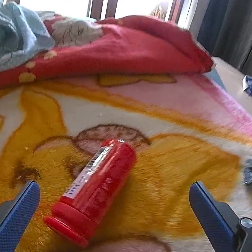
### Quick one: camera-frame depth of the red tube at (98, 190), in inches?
4.8 in

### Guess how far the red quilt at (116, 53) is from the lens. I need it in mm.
303 mm

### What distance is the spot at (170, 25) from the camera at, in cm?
38.9 cm

